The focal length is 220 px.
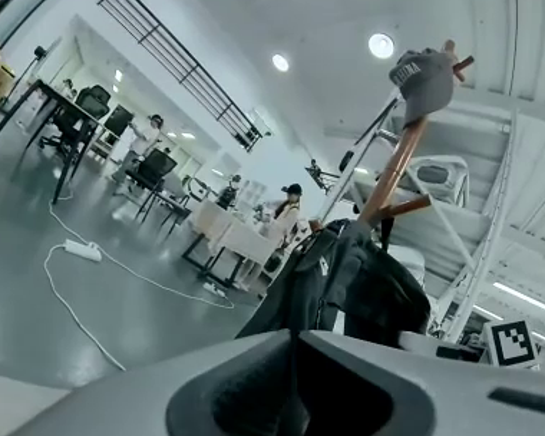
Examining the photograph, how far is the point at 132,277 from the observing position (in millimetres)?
1357

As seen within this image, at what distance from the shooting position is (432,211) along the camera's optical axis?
0.704 m

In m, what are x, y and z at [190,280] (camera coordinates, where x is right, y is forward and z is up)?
(-0.788, 1.959, -0.585)

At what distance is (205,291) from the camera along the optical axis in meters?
1.943

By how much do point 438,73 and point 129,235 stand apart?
247.2 cm

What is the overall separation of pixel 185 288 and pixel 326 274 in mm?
1844

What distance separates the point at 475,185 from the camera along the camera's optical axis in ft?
2.877

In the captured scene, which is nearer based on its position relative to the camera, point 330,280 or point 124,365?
point 330,280

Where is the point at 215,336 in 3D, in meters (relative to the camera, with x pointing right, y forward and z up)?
(-0.391, 1.328, -0.790)

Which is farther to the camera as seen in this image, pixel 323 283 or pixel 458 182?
pixel 458 182

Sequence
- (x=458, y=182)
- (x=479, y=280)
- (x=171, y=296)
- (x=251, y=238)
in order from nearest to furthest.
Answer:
(x=479, y=280) → (x=458, y=182) → (x=171, y=296) → (x=251, y=238)

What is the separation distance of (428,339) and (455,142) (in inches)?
39.67

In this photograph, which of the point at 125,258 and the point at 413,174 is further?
the point at 125,258

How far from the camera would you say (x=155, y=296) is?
4.393 ft

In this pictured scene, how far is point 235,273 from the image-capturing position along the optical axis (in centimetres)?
239.8

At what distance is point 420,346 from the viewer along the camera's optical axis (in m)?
0.198

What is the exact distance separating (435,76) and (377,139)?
23.74 inches

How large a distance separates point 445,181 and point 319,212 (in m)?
0.476

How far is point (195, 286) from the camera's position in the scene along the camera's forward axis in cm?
192.6

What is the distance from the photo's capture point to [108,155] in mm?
3277

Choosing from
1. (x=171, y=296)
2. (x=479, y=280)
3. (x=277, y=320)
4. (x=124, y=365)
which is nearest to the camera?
(x=277, y=320)

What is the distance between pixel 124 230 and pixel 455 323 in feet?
8.390

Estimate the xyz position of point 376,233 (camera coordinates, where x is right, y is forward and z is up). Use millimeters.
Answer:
(163, 316, -23)
